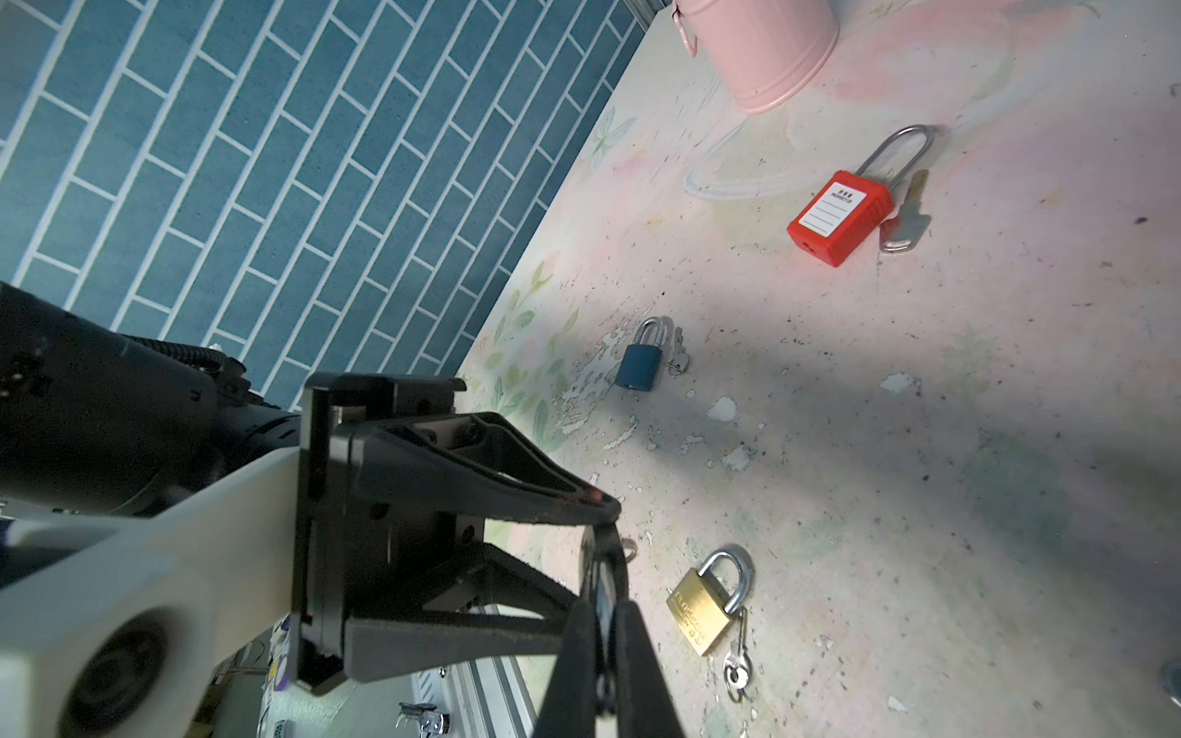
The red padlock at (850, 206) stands 2.1 centimetres high.
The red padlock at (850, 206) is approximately 3.3 centimetres in width.
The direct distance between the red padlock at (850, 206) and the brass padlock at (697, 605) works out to 24.1 centimetres.
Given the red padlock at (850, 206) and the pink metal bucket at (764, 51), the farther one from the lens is the pink metal bucket.
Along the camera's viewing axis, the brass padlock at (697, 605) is 23.9 centimetres out.
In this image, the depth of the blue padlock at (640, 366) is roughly 34.6 centimetres.
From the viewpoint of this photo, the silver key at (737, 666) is 22.0 centimetres away.
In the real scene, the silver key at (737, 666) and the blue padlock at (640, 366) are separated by 20.3 centimetres, point to point.
